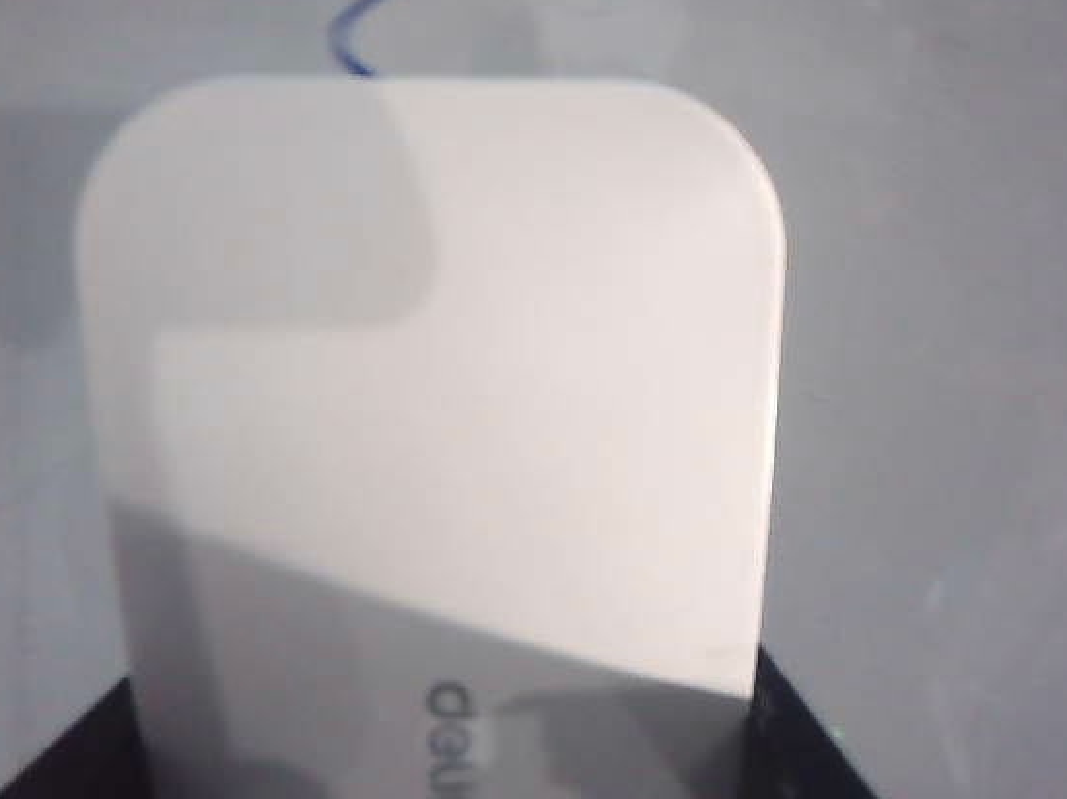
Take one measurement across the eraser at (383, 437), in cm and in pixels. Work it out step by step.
Physical size ≈ 6.5 cm
Edges: (98, 437), (774, 437)
Size in the image = 774 - 98 = 676 px
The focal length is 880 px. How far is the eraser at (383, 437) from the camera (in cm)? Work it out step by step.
Depth = focal length × physical size / size in the image = 880 × 6.5 / 676 = 8.5 cm
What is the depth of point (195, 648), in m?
0.088
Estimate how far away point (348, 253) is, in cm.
8.2
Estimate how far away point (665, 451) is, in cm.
8.8
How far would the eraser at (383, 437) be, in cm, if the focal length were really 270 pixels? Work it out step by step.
Depth = focal length × physical size / size in the image = 270 × 6.5 / 676 = 2.6 cm
